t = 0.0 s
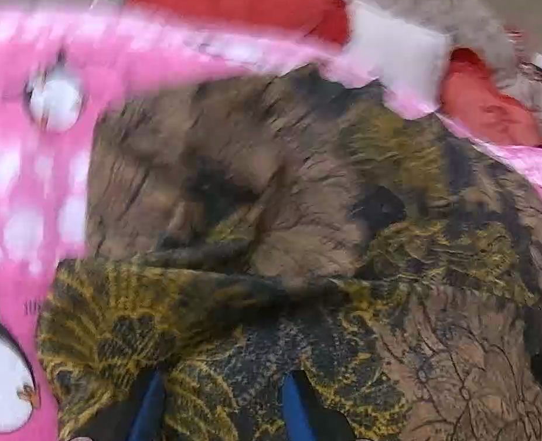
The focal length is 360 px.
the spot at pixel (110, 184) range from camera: 137 mm
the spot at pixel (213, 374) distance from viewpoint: 102 mm
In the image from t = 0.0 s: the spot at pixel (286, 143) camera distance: 177 mm
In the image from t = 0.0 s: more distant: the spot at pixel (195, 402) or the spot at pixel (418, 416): the spot at pixel (418, 416)
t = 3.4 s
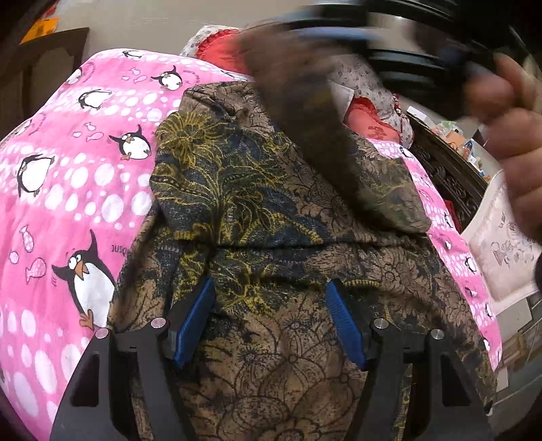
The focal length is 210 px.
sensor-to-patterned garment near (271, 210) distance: 167 mm
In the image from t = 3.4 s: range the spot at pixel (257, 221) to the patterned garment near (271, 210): 19 mm
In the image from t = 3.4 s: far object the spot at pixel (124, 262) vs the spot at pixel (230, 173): the spot at pixel (230, 173)
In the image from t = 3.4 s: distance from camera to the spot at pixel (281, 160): 217 mm
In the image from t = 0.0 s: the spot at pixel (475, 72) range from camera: 806 mm
